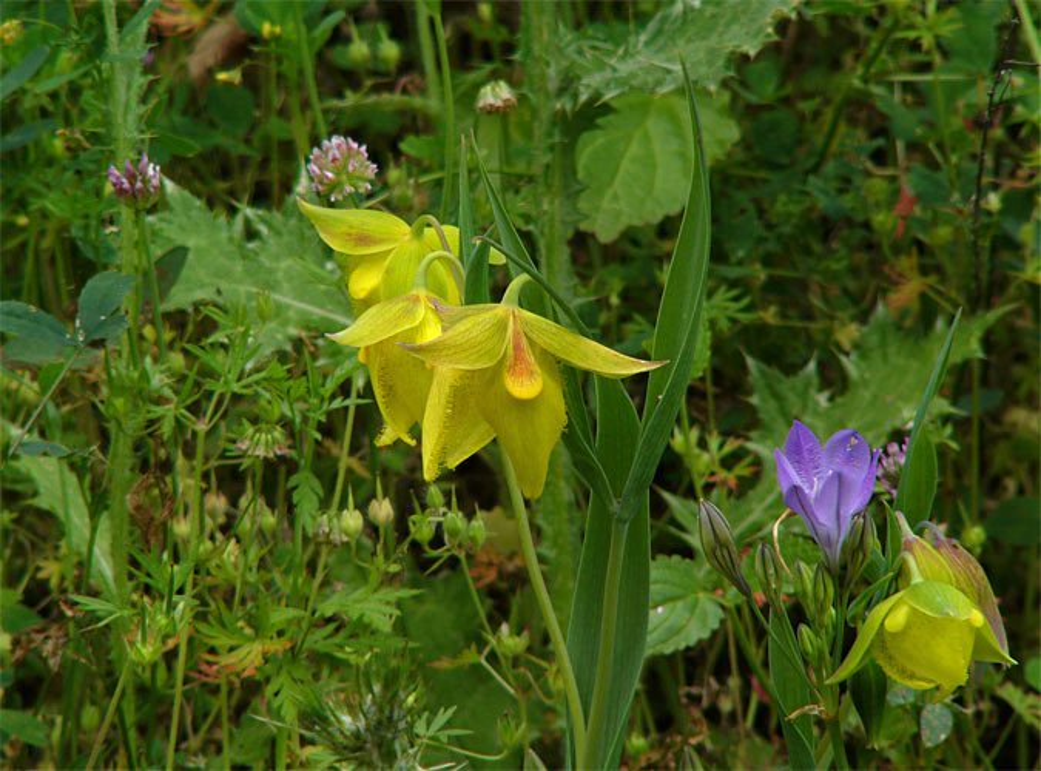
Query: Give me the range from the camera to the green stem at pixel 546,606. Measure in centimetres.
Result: Close to 28.3 cm.
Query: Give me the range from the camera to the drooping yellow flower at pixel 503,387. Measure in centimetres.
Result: Close to 25.1 cm.
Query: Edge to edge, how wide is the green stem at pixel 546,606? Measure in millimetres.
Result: I'd put it at 2 mm.
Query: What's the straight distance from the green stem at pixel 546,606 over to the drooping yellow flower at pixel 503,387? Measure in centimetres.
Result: Best guess: 4.9 cm.
